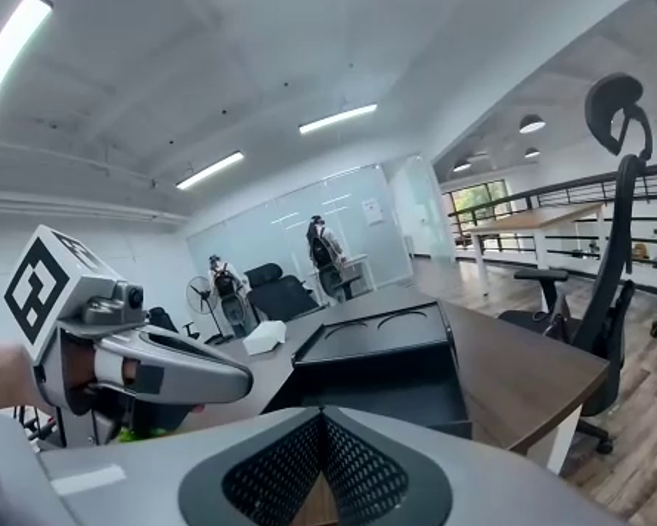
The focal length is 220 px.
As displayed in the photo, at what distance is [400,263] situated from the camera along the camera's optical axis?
4.149m

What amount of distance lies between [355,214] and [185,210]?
3603 millimetres

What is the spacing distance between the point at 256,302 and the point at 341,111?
294.8 cm

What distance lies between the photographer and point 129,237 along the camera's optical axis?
3302 mm

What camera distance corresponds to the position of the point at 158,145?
10.107 feet

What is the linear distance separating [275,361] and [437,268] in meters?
4.214

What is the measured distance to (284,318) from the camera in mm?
1537

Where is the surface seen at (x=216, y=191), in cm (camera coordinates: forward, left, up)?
(432.7, 229.5, 153.6)

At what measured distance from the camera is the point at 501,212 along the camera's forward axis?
131.76 inches

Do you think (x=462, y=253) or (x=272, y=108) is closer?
(x=272, y=108)

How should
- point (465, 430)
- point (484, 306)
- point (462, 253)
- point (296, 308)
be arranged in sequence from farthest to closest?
point (462, 253) > point (484, 306) > point (296, 308) > point (465, 430)

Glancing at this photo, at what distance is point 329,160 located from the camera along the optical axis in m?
4.165

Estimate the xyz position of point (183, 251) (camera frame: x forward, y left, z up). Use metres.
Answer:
(4.559, 3.258, 0.337)

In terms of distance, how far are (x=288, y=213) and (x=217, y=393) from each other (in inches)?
169.07

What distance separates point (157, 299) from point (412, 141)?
5697 millimetres

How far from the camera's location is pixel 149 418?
125mm

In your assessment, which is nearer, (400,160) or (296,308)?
(296,308)

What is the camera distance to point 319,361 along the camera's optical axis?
0.312 metres

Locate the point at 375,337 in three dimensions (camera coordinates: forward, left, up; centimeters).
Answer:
(32.4, -7.3, -11.3)

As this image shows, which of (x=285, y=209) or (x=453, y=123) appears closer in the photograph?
(x=453, y=123)

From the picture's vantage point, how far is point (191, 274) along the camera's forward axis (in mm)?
4561

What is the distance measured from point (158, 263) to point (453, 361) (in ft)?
16.533

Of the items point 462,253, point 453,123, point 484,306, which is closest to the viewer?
point 484,306
